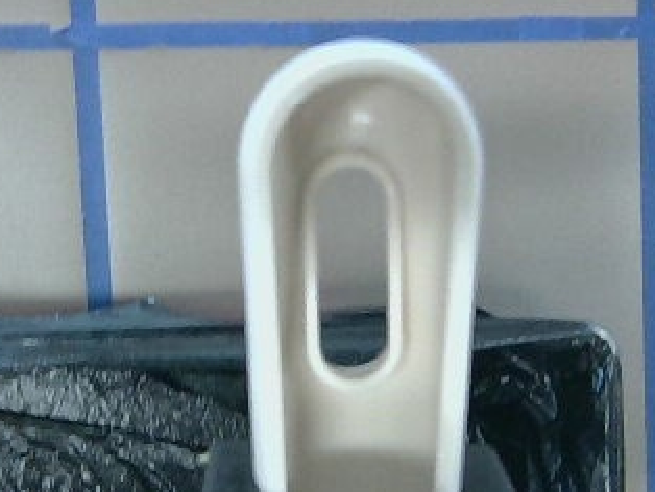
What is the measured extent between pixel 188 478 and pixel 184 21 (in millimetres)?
184

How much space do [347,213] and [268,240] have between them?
279mm

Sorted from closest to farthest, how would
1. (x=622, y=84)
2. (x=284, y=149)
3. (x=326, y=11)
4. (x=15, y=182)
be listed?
(x=284, y=149), (x=15, y=182), (x=326, y=11), (x=622, y=84)

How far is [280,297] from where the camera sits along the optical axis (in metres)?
0.141

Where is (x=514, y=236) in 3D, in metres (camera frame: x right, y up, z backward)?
(0.081, 0.004, -0.423)

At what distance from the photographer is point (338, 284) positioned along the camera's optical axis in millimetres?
416

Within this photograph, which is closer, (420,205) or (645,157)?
(420,205)

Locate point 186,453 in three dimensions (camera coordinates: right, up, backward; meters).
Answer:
(-0.055, -0.082, -0.373)

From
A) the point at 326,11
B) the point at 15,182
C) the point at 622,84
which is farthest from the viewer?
the point at 622,84

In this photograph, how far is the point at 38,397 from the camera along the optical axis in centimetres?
36.0

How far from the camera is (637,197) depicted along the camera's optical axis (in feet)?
1.439

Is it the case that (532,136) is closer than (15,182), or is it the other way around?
(15,182)

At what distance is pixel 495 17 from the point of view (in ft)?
1.387

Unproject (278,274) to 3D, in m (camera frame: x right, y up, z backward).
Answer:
(-0.007, -0.004, -0.141)

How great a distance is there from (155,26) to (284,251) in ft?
0.903

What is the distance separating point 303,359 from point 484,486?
34 millimetres

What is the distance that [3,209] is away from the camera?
382mm

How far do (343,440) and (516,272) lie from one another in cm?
28.3

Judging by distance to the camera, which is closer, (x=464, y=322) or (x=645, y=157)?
(x=464, y=322)

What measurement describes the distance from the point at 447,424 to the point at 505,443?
252 mm

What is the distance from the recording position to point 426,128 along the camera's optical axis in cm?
13.8

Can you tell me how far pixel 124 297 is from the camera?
1.288 feet

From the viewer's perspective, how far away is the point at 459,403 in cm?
14.1
